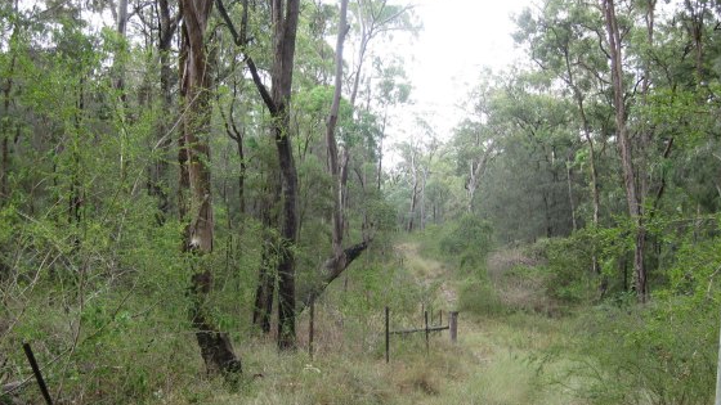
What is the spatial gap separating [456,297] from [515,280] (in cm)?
223

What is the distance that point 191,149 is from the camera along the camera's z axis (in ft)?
17.8

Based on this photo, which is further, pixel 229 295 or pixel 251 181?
pixel 251 181

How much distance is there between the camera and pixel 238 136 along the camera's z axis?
36.2 ft

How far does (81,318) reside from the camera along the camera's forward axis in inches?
144

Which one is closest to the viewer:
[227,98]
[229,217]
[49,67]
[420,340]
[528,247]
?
[49,67]

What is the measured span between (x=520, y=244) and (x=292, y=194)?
50.2 ft

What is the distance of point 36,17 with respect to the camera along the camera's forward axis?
1176cm

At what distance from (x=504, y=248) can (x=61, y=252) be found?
19917 mm

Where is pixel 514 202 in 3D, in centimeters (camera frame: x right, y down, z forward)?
(717, 0, 2521)

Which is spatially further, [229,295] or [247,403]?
[229,295]

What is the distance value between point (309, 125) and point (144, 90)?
34.7 feet

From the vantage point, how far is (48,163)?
4.54m

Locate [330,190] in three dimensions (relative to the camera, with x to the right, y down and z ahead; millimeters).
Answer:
(-798, -305, 14411)

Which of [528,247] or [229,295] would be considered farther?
[528,247]

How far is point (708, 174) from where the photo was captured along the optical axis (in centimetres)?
1597

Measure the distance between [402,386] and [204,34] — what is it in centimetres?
541

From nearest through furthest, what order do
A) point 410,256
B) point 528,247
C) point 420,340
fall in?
point 420,340, point 528,247, point 410,256

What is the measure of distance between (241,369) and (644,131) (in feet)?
45.4

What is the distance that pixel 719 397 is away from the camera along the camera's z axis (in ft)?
11.9

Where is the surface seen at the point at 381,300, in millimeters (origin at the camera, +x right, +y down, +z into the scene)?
(382, 1755, 9732)

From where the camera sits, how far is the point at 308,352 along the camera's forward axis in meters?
8.13

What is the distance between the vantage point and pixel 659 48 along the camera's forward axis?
15674mm
